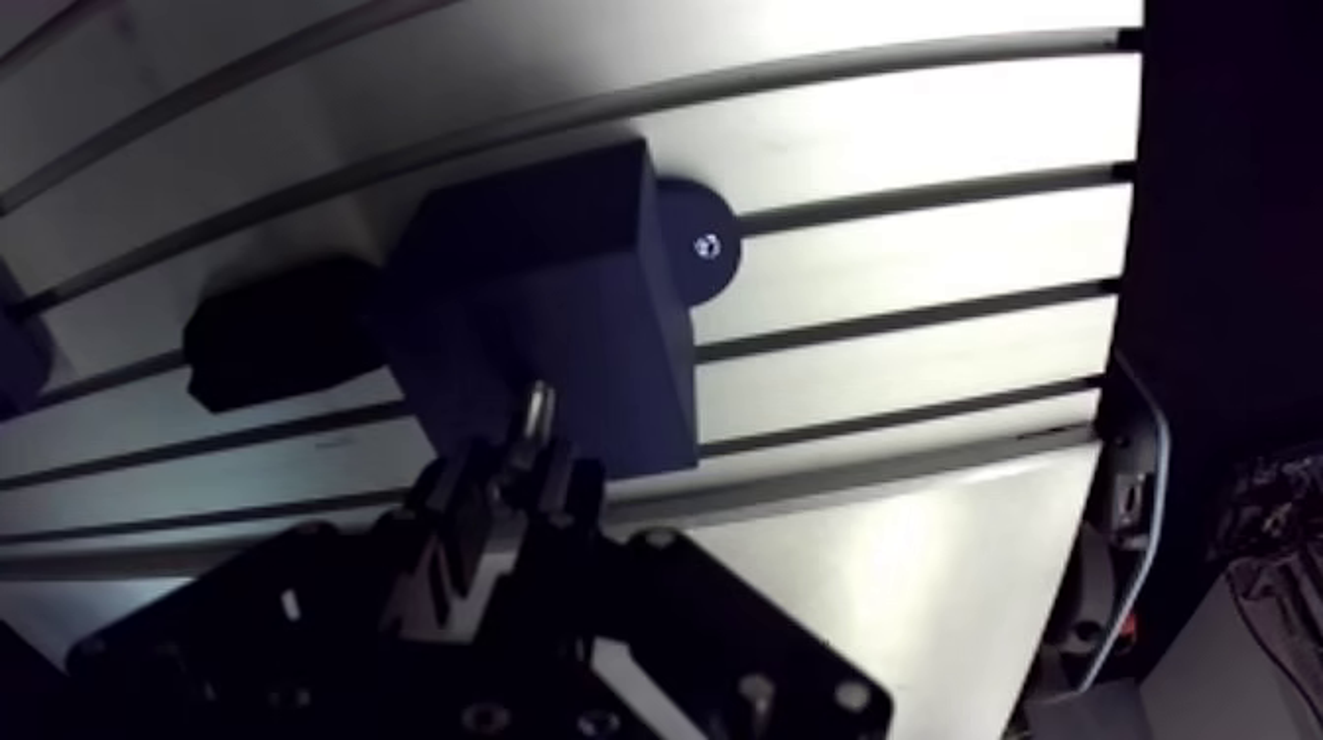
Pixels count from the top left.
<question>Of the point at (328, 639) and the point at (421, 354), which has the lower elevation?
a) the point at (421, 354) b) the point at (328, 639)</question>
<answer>a)</answer>
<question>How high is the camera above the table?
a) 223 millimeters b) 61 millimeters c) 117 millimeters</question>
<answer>a)</answer>
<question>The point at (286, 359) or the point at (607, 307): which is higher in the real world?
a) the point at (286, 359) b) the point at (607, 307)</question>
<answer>b)</answer>
